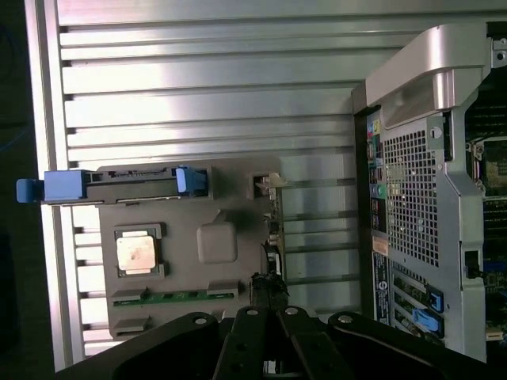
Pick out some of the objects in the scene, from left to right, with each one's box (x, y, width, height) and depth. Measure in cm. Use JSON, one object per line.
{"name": "green RAM module", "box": [113, 291, 121, 15], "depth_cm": 35.7}
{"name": "CPU processor", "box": [115, 224, 47, 53], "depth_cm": 35.4}
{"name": "silver computer case", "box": [353, 23, 154, 338], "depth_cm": 26.2}

